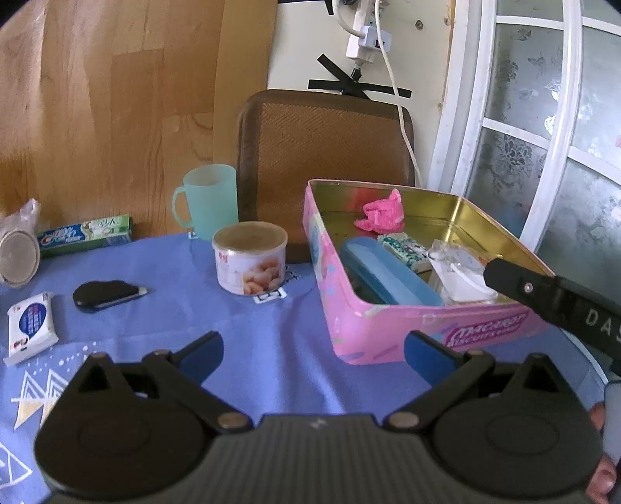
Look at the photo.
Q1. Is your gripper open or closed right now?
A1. My gripper is open, with its two fingers spread apart.

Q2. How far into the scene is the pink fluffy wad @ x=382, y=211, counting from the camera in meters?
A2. 0.434m.

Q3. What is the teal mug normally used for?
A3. It is normally used for drinking.

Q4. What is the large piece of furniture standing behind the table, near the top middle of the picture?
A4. It is a chair with a brown backrest.

